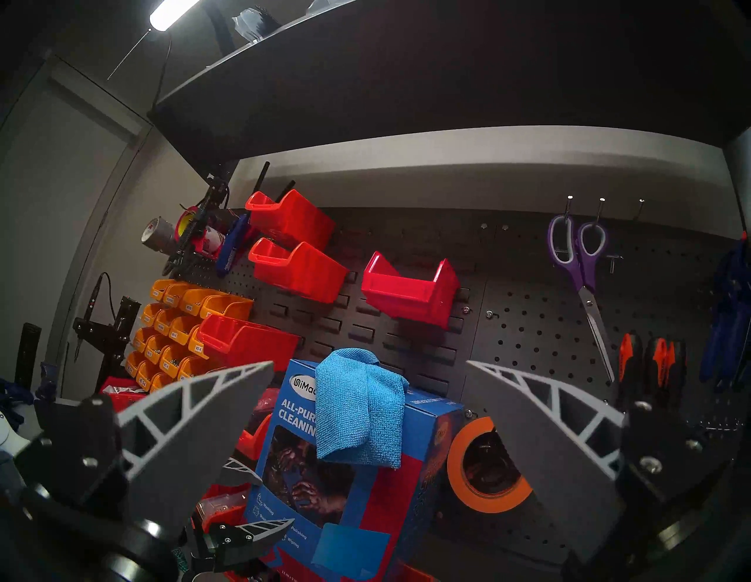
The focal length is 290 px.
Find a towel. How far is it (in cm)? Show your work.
Position in the image: (358, 394)
Edges: (316, 402), (403, 411)
Size in the image = sqrt((403 - 316)^2 + (411 - 402)^2) = 87 px
True size: about 8.3 cm
Depth = focal length * true size / size in the image = 290 * 8.3 / 87 = 27.7 cm
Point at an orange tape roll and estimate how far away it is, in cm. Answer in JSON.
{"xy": [499, 502], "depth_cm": 29.9}
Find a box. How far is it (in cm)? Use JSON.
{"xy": [361, 518], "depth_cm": 23.7}
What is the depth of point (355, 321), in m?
0.53
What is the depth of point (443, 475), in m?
0.36
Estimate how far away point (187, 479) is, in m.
0.06
